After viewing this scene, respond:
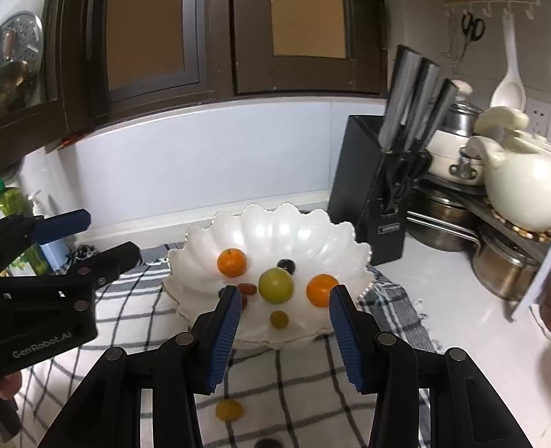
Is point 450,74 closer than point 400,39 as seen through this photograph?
Yes

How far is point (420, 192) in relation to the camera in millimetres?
394

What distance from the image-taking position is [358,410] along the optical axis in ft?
0.629

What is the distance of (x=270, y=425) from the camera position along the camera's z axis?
18.8 cm

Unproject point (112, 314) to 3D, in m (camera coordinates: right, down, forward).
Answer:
(-0.258, 0.141, 0.314)

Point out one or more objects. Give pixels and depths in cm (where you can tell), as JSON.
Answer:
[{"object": "dark grape", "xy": [287, 266]}, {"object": "black knife block", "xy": [379, 187], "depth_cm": 32.0}, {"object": "small yellow fruit", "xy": [230, 410], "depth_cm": 19.0}, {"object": "cream teapot", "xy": [525, 187]}, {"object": "small olive fruit", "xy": [278, 319], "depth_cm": 29.3}, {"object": "white scalloped bowl", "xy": [322, 236], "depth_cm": 40.1}]

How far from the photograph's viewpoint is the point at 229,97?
0.439 meters

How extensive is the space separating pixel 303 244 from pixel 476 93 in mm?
442

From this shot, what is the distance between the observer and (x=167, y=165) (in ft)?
1.362

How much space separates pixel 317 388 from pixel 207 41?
599mm

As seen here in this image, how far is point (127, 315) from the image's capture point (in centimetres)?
31.5

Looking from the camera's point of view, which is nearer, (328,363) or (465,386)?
(465,386)

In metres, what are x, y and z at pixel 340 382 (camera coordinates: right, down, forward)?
(0.069, 0.172, 0.225)

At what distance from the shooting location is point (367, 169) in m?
0.316

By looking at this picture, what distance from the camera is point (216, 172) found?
44.5 cm

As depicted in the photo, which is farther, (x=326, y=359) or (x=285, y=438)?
(x=326, y=359)

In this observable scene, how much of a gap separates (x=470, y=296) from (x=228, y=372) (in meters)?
0.371

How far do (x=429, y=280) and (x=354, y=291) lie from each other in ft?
0.543
